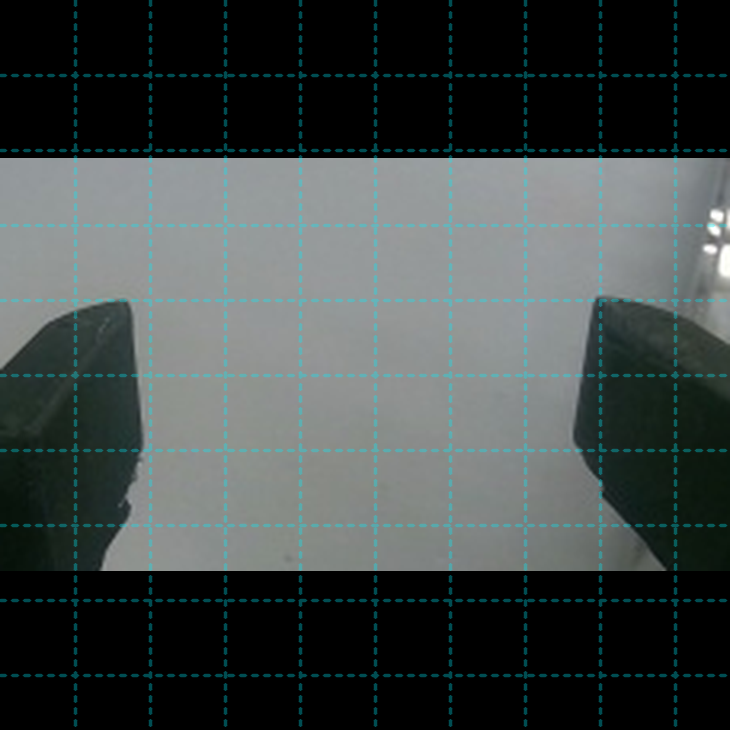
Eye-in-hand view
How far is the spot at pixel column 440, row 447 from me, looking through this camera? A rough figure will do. 210 mm.
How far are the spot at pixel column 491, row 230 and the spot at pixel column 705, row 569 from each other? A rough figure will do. 204 mm.
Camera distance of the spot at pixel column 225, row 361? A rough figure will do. 229 mm.
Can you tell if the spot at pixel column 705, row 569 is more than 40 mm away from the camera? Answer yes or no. Yes.
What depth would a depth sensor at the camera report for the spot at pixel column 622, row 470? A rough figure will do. 93 mm.
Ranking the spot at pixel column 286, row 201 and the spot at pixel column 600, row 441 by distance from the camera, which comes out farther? The spot at pixel column 286, row 201.
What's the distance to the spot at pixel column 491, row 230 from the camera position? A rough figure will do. 269 mm.
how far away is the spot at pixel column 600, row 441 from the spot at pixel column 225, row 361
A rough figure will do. 154 mm.
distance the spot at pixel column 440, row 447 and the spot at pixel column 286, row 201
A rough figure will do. 128 mm.
